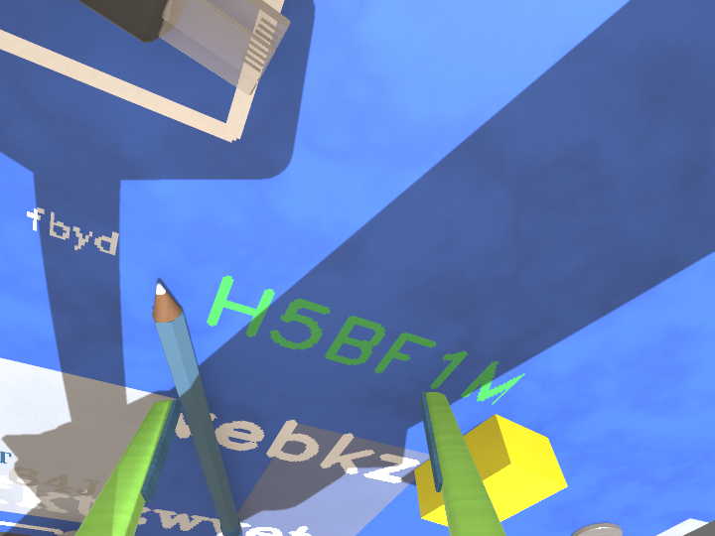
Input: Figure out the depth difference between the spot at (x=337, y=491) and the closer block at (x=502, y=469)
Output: 0.039m
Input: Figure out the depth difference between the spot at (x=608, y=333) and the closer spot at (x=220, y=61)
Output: 0.054m
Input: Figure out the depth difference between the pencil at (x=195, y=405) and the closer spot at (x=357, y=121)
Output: 0.040m
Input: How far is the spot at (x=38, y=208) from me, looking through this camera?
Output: 0.093m
